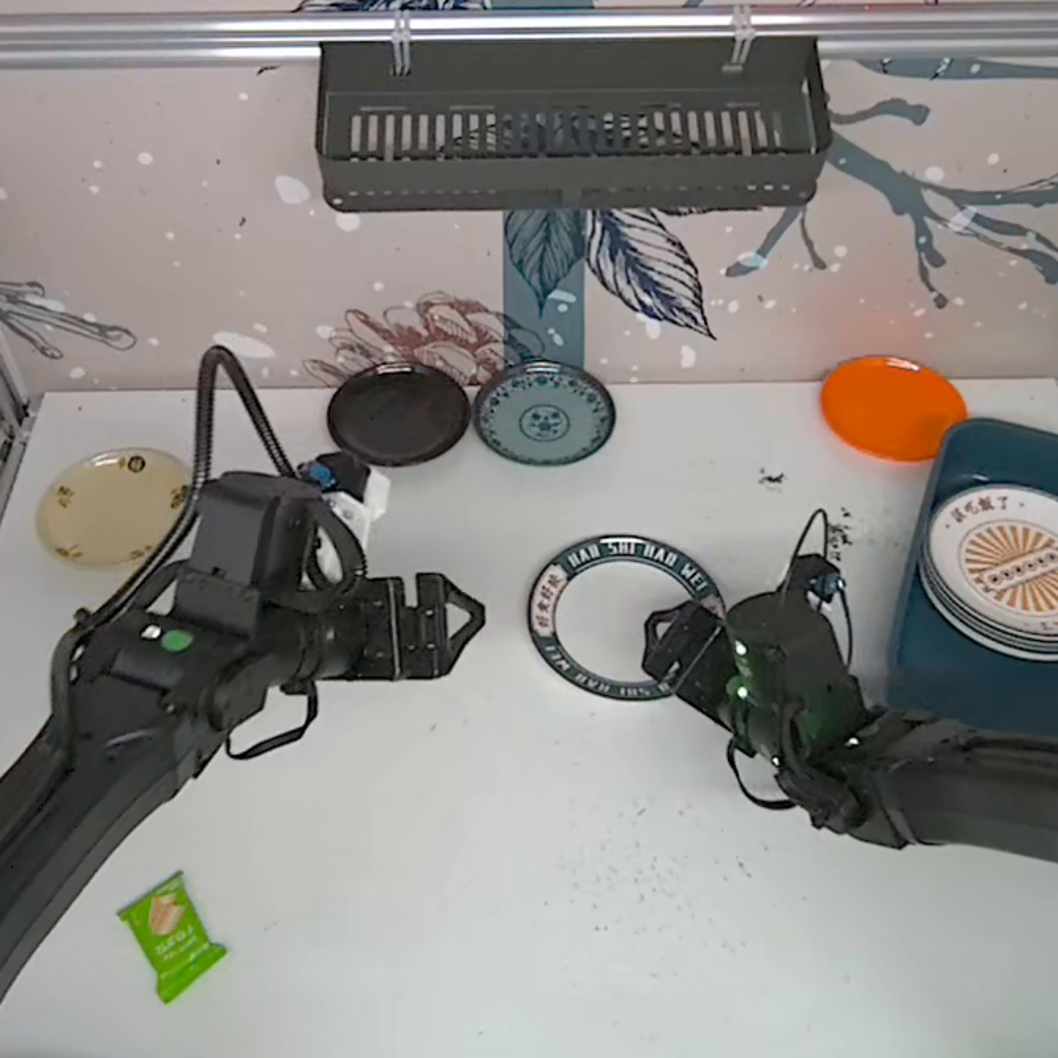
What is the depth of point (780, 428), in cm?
119.2
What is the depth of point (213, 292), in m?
1.170
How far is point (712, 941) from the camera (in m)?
0.863
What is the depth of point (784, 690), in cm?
73.8
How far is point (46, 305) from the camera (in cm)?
118.0
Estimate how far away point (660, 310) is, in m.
1.207
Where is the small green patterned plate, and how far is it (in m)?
(534, 409), 1.211 m
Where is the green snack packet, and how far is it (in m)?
(165, 918), 0.861 m
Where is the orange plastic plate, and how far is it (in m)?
(900, 409), 1.205 m
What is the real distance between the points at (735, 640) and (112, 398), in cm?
78.2
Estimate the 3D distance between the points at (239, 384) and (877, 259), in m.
0.717
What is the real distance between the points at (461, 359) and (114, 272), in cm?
36.6
